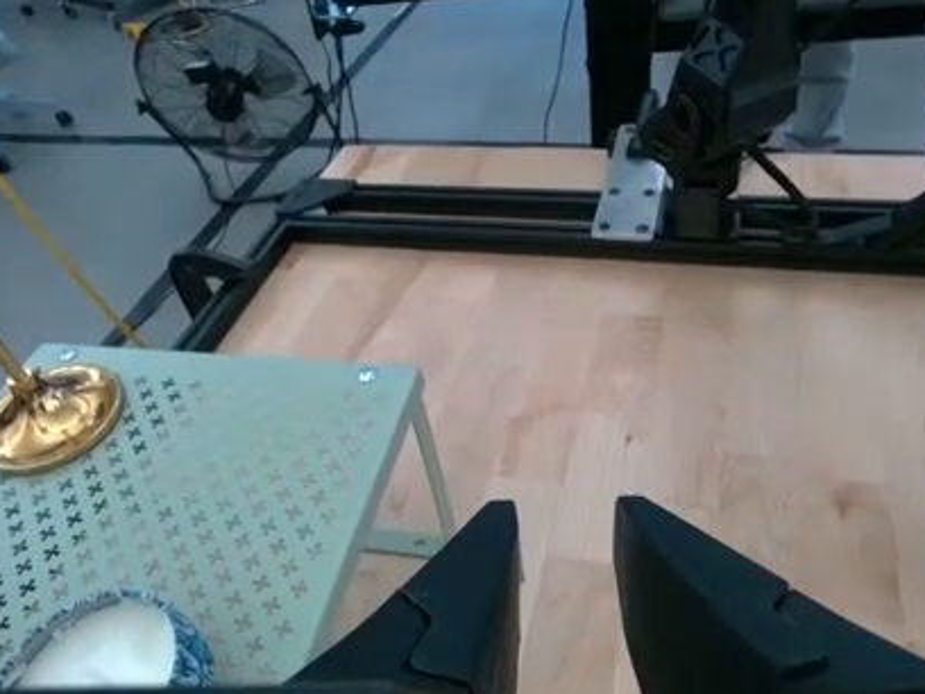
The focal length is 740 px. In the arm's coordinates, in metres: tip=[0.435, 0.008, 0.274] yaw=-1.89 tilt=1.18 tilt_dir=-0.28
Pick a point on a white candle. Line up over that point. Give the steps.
White candle: at (109, 649)
Spot straight below the gripper: below the picture
Offset right in the picture: about -0.135 m
Offset up in the picture: about 0.043 m
Picture right, in the arm's axes = (cos(yaw), sin(yaw)) = (cos(-1.89), sin(-1.89)) = (-0.314, -0.949)
Picture up, in the arm's axes = (-sin(yaw), cos(yaw)) = (0.949, -0.314)
Move = offset right * picture right + offset up * picture up = -0.135 * (-0.314, -0.949) + 0.043 * (0.949, -0.314) = (0.083, 0.115) m
New position = tip + move = (0.435, 0.008) + (0.083, 0.115) = (0.518, 0.123) m
Distance to move = sqrt(0.083^2 + 0.115^2) = 0.142 m
Lined up before the move (within 0.02 m)? 0.142 >= 0.02, so no
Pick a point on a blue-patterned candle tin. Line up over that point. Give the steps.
Blue-patterned candle tin: at (196, 656)
Spot straight below the gripper: below the picture
Offset right in the picture: about -0.114 m
Offset up in the picture: about 0.046 m
Picture right, in the arm's axes = (cos(yaw), sin(yaw)) = (cos(-1.89), sin(-1.89)) = (-0.314, -0.949)
Picture up, in the arm's axes = (-sin(yaw), cos(yaw)) = (0.949, -0.314)
Move = offset right * picture right + offset up * picture up = -0.114 * (-0.314, -0.949) + 0.046 * (0.949, -0.314) = (0.079, 0.094) m
New position = tip + move = (0.435, 0.008) + (0.079, 0.094) = (0.514, 0.102) m
Distance to move = sqrt(0.079^2 + 0.094^2) = 0.123 m
Lined up before the move (within 0.02 m)? 0.123 >= 0.02, so no
